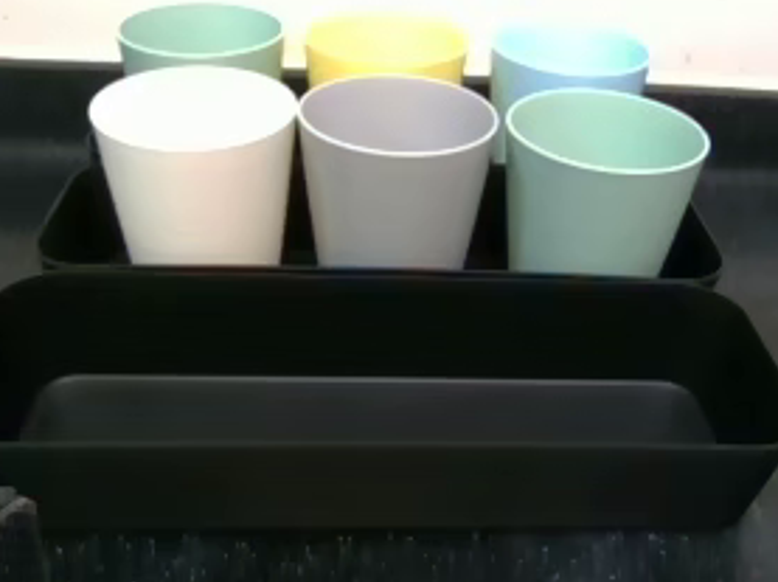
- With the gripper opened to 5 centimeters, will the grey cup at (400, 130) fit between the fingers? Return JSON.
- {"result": false}
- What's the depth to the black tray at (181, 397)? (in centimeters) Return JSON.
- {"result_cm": 33.3}
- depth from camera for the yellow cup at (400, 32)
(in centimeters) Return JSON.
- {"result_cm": 44.2}
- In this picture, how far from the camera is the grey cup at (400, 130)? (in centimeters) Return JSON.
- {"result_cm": 38.0}
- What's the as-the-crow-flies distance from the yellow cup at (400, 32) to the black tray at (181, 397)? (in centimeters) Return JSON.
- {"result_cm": 21.2}
